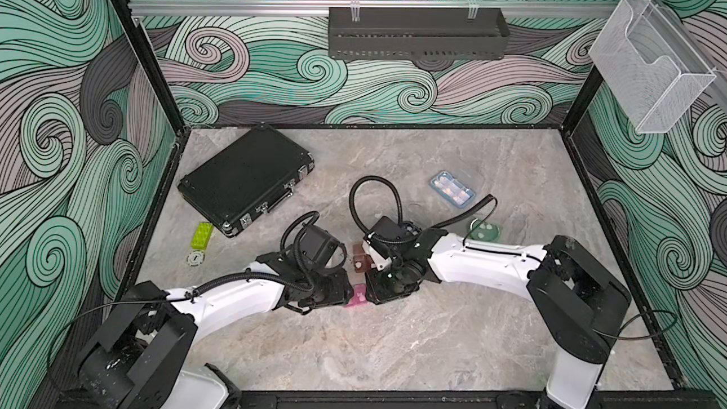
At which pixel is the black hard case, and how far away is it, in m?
(234, 186), 1.023 m
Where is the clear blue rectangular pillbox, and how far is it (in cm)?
(456, 191), 107.9 cm
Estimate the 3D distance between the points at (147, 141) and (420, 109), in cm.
77.7
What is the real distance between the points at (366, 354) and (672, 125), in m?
0.769
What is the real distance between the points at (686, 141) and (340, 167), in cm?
78.8
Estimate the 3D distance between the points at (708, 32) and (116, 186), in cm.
129.7
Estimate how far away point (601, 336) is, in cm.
46.3
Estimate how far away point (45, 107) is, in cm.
74.2
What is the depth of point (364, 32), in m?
0.971
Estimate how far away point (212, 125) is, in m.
1.277
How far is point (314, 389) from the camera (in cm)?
78.4
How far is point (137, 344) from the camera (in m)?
0.481
